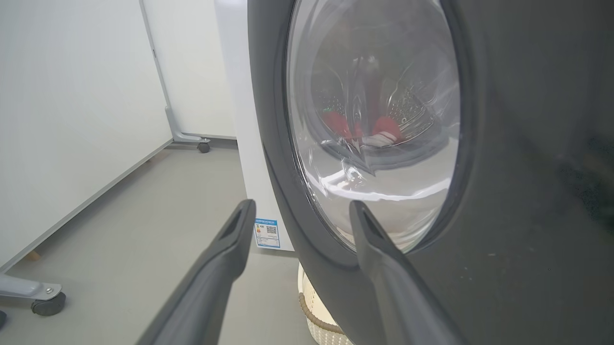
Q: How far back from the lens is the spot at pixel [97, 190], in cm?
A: approx. 76.7 centimeters
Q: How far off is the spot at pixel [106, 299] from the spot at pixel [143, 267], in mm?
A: approx. 97 millimeters
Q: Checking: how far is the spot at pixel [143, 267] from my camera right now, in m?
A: approx. 0.596 meters
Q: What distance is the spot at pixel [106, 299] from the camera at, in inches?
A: approx. 20.5 inches
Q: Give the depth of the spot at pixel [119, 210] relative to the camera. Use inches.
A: approx. 30.7 inches
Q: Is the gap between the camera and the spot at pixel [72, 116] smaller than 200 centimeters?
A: yes
